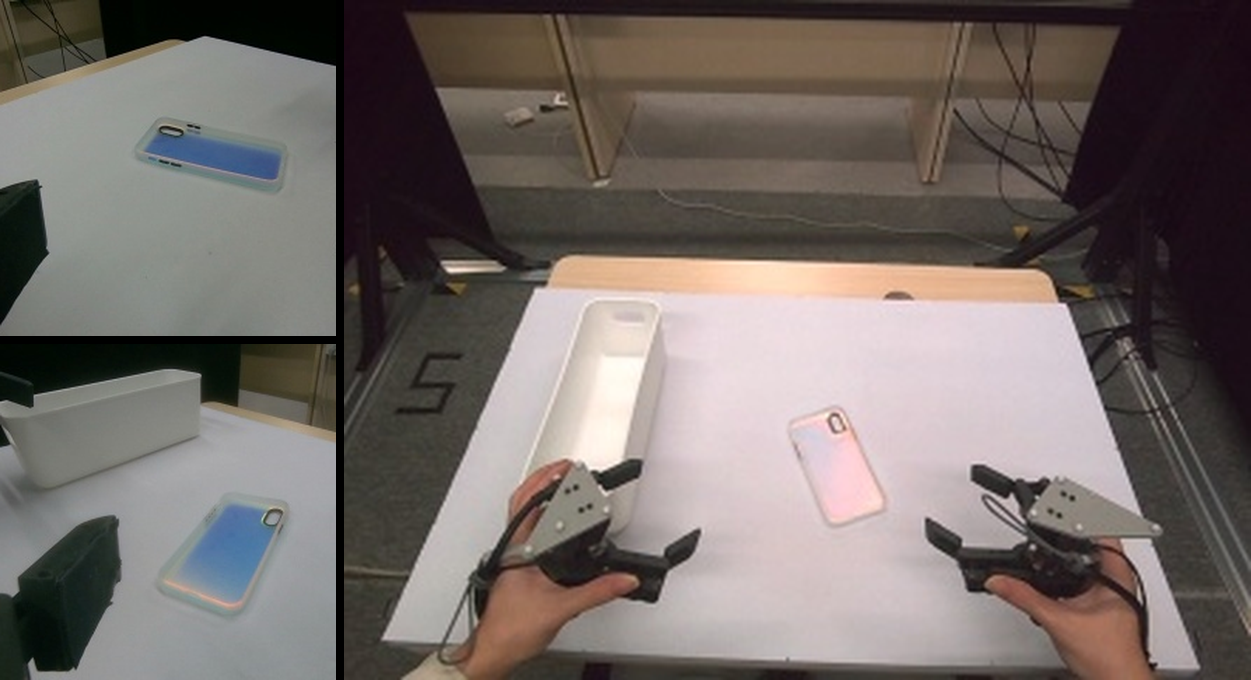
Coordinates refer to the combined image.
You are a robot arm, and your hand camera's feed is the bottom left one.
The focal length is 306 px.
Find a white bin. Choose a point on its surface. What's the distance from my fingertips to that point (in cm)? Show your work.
Where the fingertips would meet: pixel (230, 529), depth ~ 11.2 cm
White bin: pixel (99, 421), depth ~ 38.3 cm
Forward = object depth - fingertip depth = 38.3 - 11.2 = 27.1 cm
Right of the fingertips ~ -14.3 cm
Down from the fingertips ~ -12.0 cm
Straight-line distance = sqrt(forward**2 + right**2 + down**2) = sqrt(27.1**2 + (-14.3)**2 + (-12.0)**2) = 32.9 cm
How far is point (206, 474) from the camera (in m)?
0.378
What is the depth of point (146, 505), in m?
0.331
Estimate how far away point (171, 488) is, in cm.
35.6
